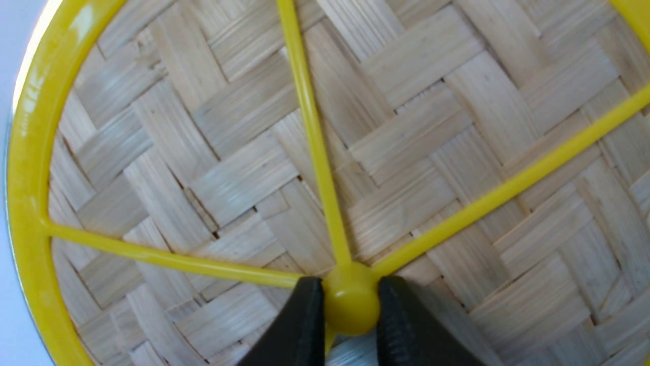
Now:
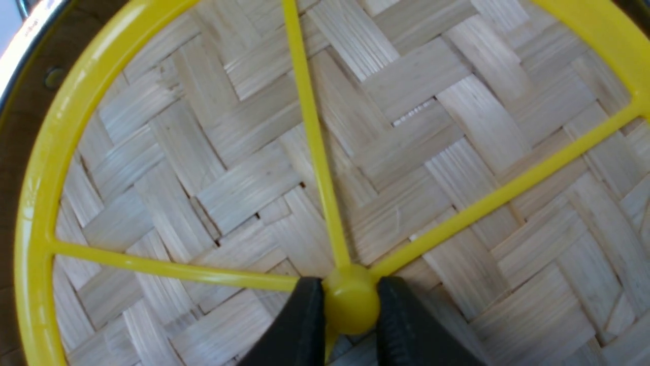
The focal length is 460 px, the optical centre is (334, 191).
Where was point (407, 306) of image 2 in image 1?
on the gripper
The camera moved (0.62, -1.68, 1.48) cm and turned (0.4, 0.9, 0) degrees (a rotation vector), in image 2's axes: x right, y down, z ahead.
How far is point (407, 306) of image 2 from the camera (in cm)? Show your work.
In image 1: it moves with the camera, so can't triangulate
Depth ≈ 9.7 cm
